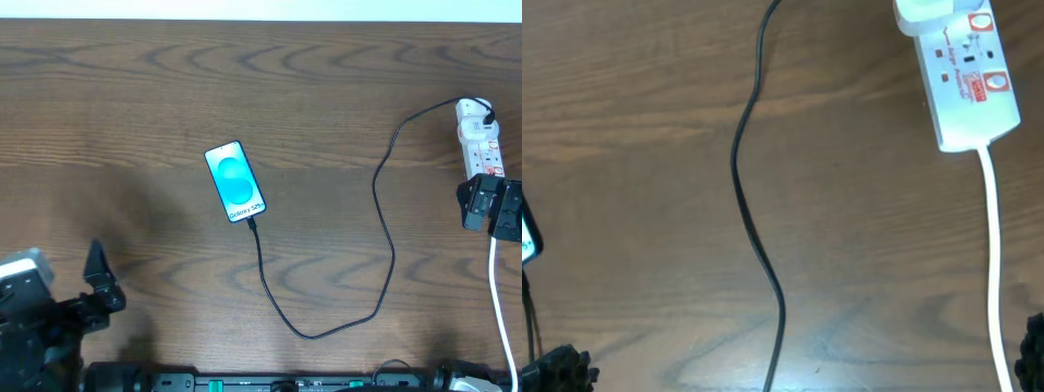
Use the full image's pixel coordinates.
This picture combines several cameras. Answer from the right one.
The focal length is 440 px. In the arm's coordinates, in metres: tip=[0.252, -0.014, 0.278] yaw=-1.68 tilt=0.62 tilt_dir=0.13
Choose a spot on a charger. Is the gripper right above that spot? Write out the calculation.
Charger: at (746, 213)
Where the gripper would land: (843, 307)
Gap right in the picture ≈ -0.088 m
Gap up in the picture ≈ 0.084 m
Picture right, in the arm's axes = (cos(yaw), sin(yaw)) = (cos(-1.68), sin(-1.68)) = (-0.109, -0.994)
Picture up, in the arm's axes = (-sin(yaw), cos(yaw)) = (0.994, -0.109)
Move = gap right × picture right + gap up × picture up = -0.088 × (-0.109, -0.994) + 0.084 × (0.994, -0.109) = (0.093, 0.078) m
New position = tip + move = (0.252, -0.014) + (0.093, 0.078) = (0.345, 0.064) m
Distance to move = √(0.093² + 0.078²) = 0.121 m
Lined up (within 0.02 m)? 0.121 ≥ 0.02, so no
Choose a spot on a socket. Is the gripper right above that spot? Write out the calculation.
Socket: at (968, 59)
Where the gripper would land: (843, 307)
Gap right in the picture ≈ 0.107 m
Gap up in the picture ≈ 0.204 m
Picture right, in the arm's axes = (cos(yaw), sin(yaw)) = (cos(-1.68), sin(-1.68)) = (-0.109, -0.994)
Picture up, in the arm's axes = (-sin(yaw), cos(yaw)) = (0.994, -0.109)
Move = gap right × picture right + gap up × picture up = 0.107 × (-0.109, -0.994) + 0.204 × (0.994, -0.109) = (0.191, -0.129) m
New position = tip + move = (0.252, -0.014) + (0.191, -0.129) = (0.443, -0.143) m
Distance to move = √(0.191² + (-0.129)²) = 0.230 m
Lined up (within 0.02 m)? 0.230 ≥ 0.02, so no
